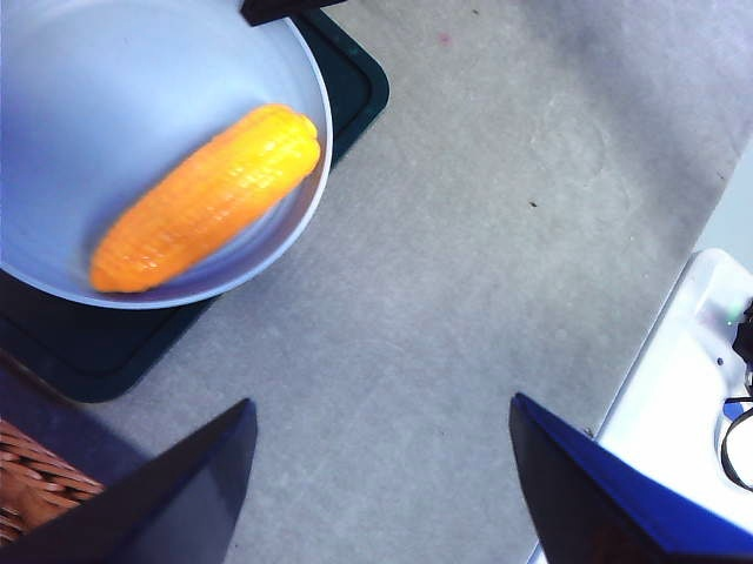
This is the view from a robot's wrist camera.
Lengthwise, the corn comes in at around 135mm.
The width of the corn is 44mm.
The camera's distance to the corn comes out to 260mm.
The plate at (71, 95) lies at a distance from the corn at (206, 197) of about 102mm.
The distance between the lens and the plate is 284mm.
